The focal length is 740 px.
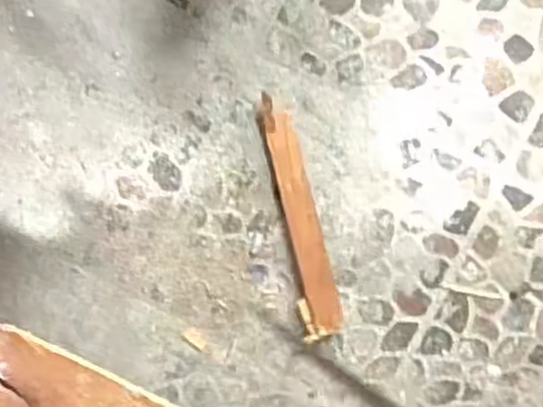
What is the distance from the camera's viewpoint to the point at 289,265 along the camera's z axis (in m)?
0.91

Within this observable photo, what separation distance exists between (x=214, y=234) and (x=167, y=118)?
15.4 centimetres

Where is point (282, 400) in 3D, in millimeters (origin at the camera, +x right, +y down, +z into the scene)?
(14, 244, 920)

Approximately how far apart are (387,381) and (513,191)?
0.904ft

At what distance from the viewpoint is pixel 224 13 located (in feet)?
2.95

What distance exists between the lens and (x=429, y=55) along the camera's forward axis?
907mm

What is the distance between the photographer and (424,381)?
35.99 inches

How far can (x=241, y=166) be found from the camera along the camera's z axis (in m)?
0.91

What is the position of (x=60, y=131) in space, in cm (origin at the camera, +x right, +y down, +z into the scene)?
(-26.1, -9.0, 90.4)

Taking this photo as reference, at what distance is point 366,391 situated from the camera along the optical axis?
0.92 meters

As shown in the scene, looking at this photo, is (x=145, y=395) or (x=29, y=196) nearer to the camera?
(x=145, y=395)

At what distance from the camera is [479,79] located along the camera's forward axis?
0.91 meters

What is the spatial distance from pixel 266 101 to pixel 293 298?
24.1 centimetres

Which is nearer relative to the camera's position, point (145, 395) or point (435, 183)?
point (145, 395)

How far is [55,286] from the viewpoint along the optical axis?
0.91 metres

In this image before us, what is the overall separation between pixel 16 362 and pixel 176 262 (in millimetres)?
499

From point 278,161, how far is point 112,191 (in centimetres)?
20.8

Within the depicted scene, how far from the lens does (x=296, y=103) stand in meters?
0.91

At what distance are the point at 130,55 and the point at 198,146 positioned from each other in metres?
0.14

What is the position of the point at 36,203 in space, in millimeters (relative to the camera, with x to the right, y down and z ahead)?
(-293, 1, 910)
